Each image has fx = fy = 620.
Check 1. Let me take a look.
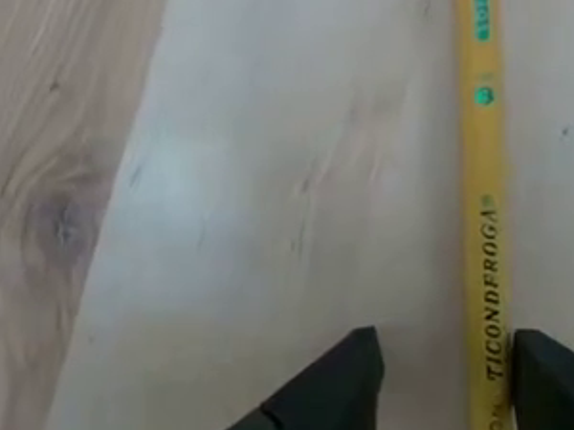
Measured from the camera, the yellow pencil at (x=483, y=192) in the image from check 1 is 4 inches away.
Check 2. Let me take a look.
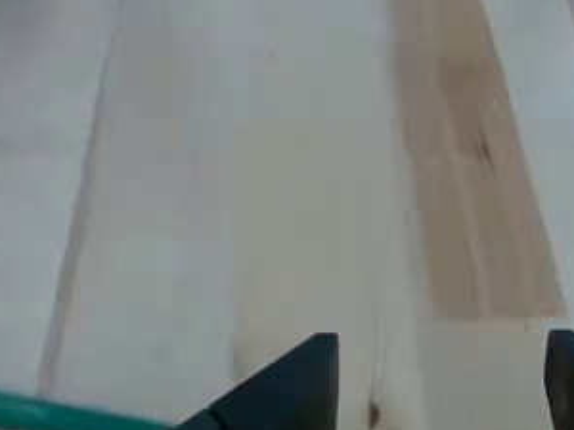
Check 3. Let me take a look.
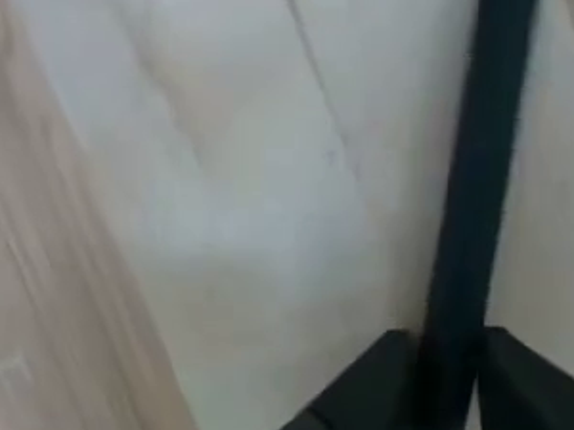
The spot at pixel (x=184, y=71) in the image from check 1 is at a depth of 4 inches.
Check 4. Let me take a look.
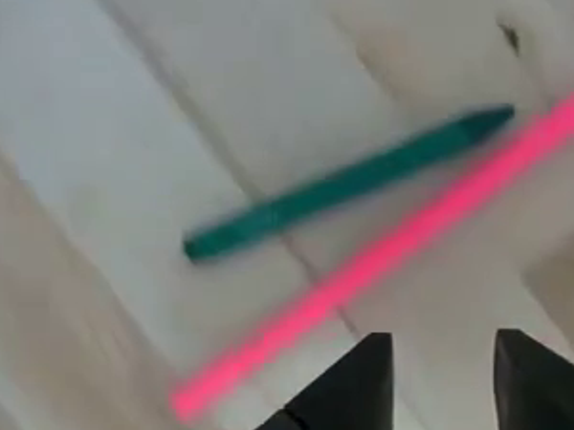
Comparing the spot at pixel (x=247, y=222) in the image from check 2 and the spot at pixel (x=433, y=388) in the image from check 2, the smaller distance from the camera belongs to the spot at pixel (x=433, y=388) in the image from check 2.
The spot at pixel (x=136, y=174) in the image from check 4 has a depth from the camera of 7 inches.
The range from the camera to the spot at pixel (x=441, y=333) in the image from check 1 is 4 inches.
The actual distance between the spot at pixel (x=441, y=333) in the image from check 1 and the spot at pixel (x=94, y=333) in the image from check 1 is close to 2 inches.
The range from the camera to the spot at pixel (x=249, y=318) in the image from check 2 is 6 inches.
